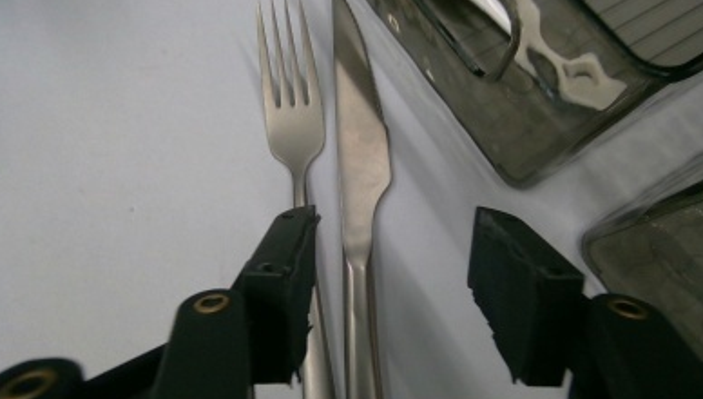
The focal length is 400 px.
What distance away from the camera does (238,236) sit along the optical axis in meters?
0.150

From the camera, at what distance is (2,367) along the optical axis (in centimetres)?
13.6

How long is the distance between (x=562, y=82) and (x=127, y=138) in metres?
0.159

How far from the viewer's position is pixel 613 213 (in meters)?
0.153

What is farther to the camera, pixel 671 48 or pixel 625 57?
pixel 671 48

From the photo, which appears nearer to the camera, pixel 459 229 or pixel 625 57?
pixel 625 57

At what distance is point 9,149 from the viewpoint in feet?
0.529

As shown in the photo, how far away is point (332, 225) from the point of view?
0.151 m

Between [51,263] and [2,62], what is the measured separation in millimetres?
97

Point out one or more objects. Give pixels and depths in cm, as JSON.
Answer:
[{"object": "knife", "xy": [361, 160], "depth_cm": 15.8}, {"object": "steel fork", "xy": [290, 126], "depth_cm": 16.2}]

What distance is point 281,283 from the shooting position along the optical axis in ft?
0.225

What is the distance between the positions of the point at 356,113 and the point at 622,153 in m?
0.111

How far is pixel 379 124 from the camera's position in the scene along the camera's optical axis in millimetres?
162

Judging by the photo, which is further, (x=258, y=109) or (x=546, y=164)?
(x=258, y=109)

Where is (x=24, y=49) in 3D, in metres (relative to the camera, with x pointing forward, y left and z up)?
(0.176, 0.145, 0.066)

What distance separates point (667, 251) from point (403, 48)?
12.4 cm

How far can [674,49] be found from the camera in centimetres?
17.4

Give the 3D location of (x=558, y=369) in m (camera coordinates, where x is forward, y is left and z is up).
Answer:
(0.069, -0.037, -0.030)
